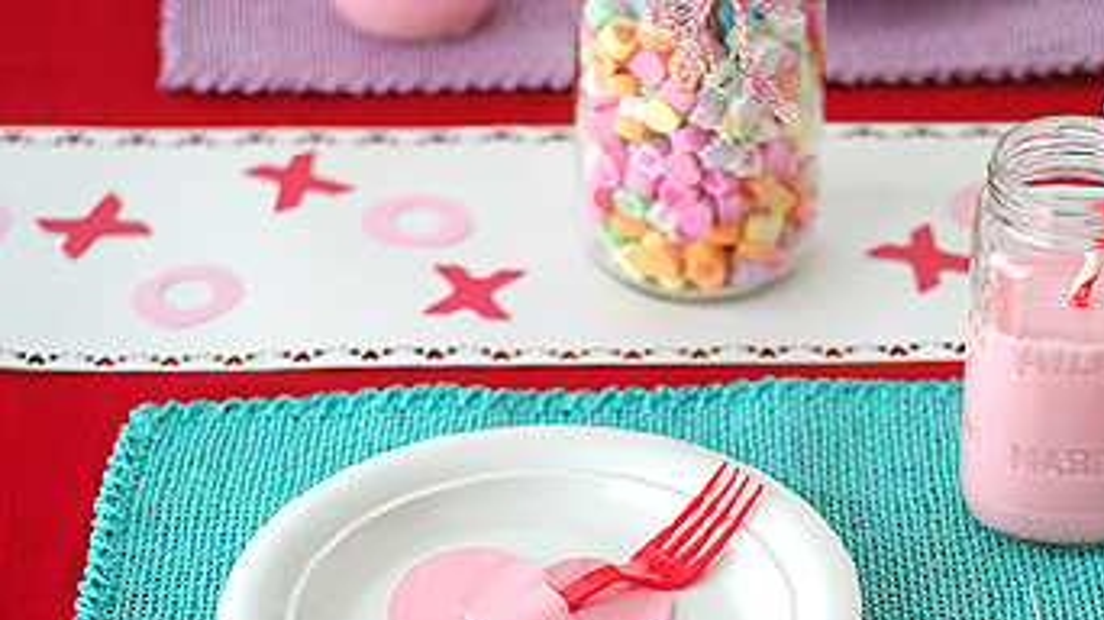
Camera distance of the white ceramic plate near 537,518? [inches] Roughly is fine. Along the camera's viewing axis, the white ceramic plate near 537,518 is 39 in out.
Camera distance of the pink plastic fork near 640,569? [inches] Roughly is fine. Along the camera's viewing axis, the pink plastic fork near 640,569 is 38 in out.
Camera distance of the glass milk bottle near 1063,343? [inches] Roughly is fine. Along the camera's viewing axis, the glass milk bottle near 1063,343 is 38 in out.
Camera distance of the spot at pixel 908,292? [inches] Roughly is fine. Along the camera's viewing axis, the spot at pixel 908,292 is 46 in out.
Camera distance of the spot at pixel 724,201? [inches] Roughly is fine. Along the camera's viewing axis, the spot at pixel 724,201 is 44 in out.
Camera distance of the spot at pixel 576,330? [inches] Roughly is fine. Along the camera's viewing axis, the spot at pixel 576,330 is 45 in out.
